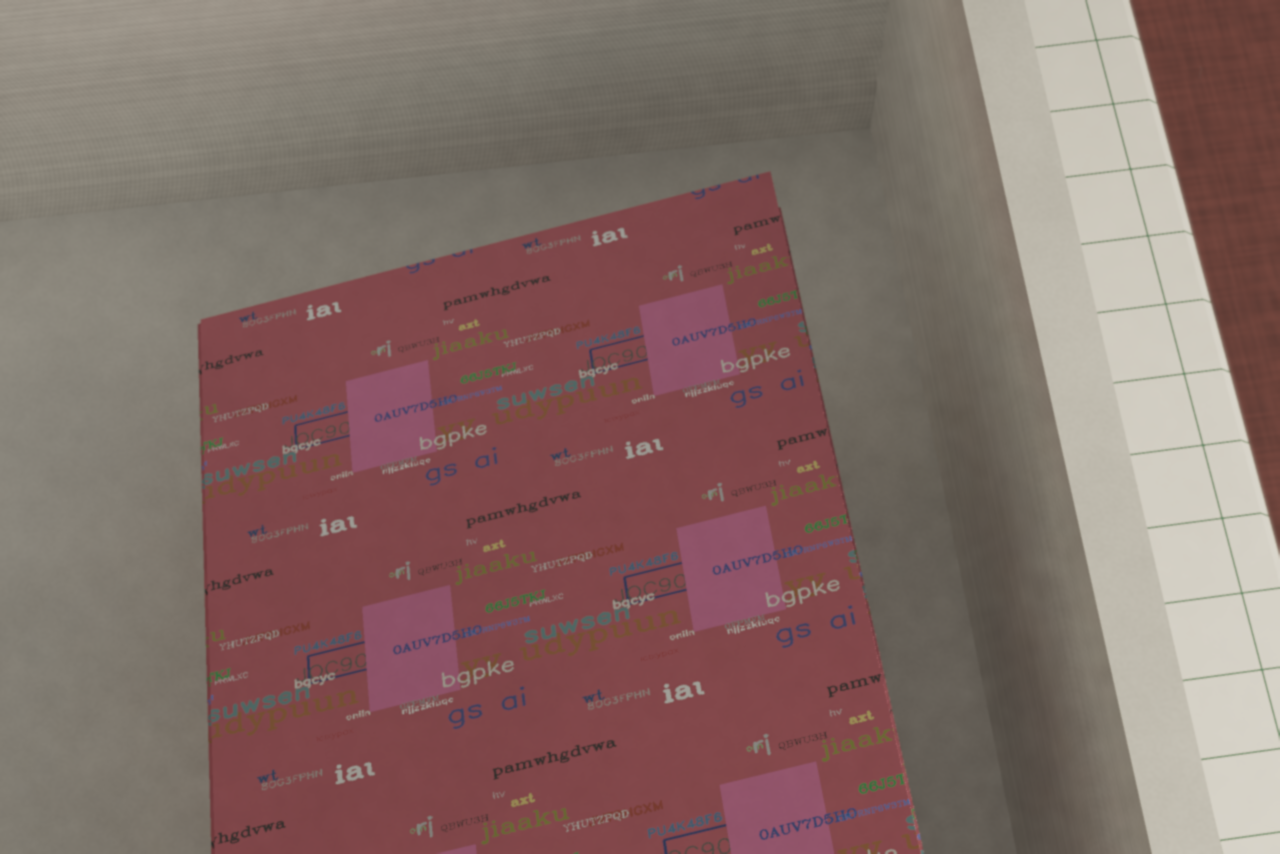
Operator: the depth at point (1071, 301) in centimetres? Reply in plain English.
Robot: Depth: 57.5 cm.
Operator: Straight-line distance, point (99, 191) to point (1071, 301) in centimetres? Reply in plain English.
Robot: The distance is about 24.0 cm.
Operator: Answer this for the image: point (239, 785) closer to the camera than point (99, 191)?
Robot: Yes.
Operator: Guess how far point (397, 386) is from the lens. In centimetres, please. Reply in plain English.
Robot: I'd estimate 62.5 cm.
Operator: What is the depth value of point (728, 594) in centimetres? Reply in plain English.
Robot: Maybe 56.9 cm.
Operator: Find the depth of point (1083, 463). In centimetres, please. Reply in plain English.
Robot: Around 56.0 cm.
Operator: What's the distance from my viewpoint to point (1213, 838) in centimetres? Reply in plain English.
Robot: It's roughly 52.8 cm from the lens.
